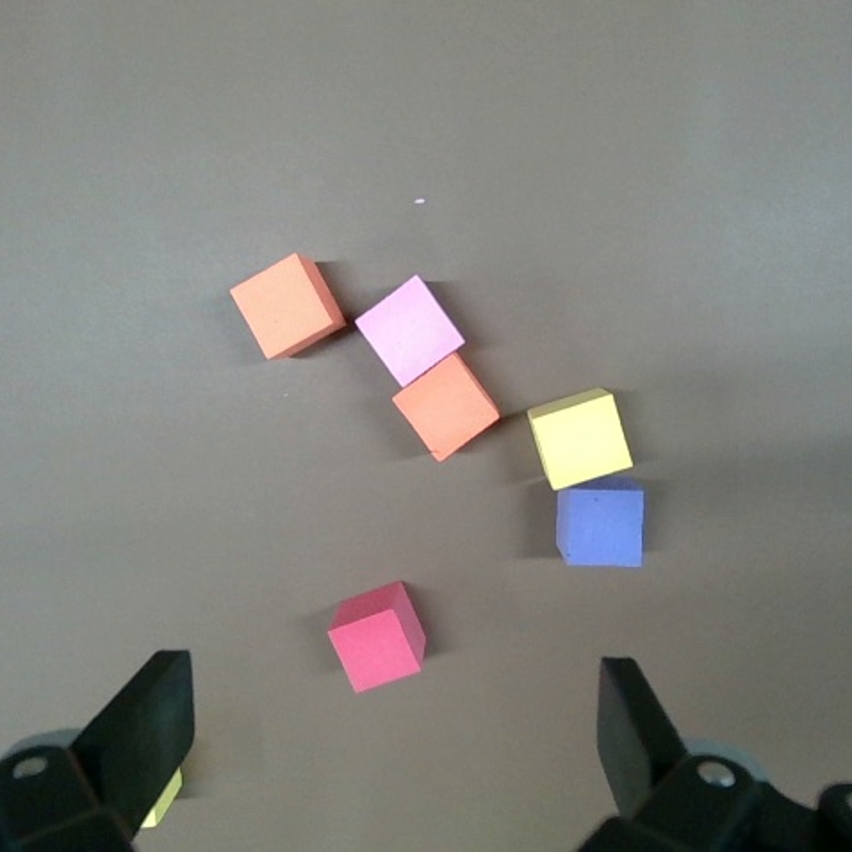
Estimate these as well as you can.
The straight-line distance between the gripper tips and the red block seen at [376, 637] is 41.8 centimetres.
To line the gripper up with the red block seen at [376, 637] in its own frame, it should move 4.2 centimetres left and 14.1 centimetres down.
